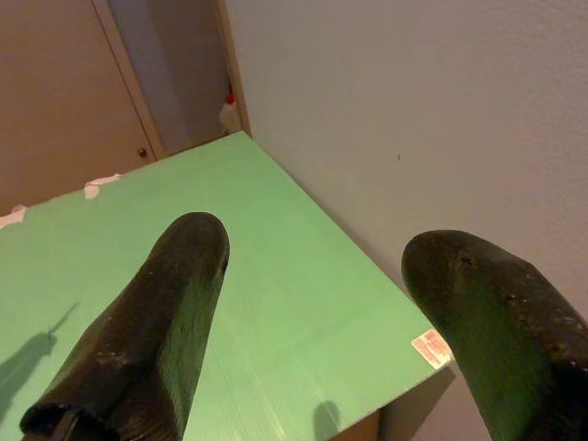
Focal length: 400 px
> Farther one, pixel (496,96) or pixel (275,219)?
Pixel (275,219)
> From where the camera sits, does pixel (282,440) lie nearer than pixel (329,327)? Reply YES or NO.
YES
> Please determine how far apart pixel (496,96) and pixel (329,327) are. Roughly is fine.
About 9 in
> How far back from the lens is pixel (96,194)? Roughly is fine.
About 24 in
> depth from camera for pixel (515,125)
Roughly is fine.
About 8 in
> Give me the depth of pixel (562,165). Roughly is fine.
About 8 in
